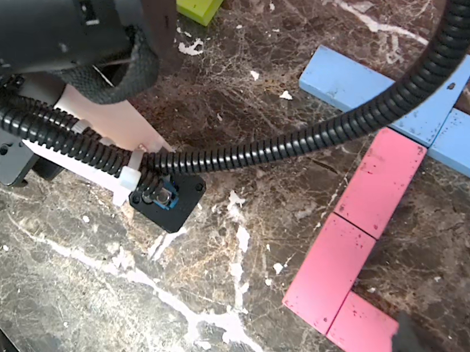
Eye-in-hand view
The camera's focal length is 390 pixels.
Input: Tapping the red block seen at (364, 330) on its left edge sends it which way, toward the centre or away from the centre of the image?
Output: away from the centre
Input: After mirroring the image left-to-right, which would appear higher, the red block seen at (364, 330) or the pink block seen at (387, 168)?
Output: the pink block
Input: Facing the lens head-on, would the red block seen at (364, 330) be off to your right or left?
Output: left
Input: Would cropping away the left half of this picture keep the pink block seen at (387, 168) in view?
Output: yes
